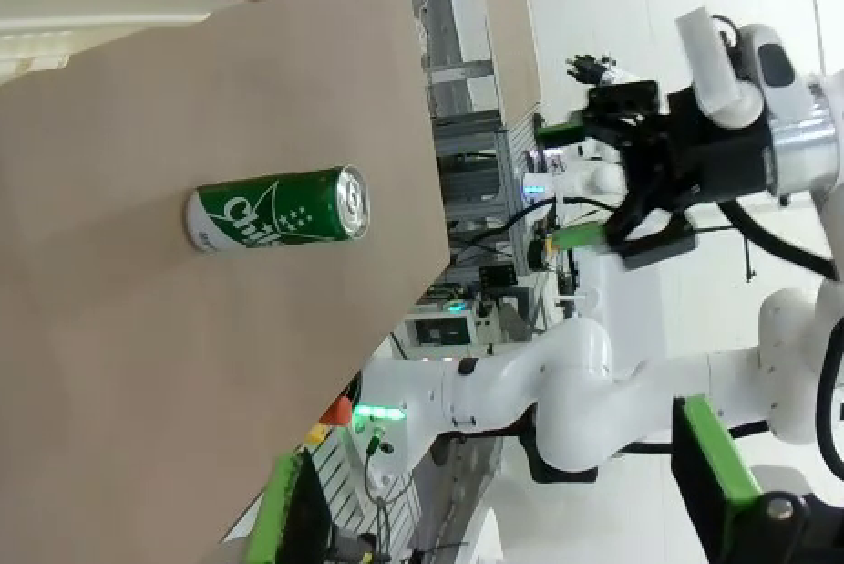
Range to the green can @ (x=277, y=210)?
The green can @ (x=277, y=210) sits about 44 centimeters away.
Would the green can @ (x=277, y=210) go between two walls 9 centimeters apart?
Yes
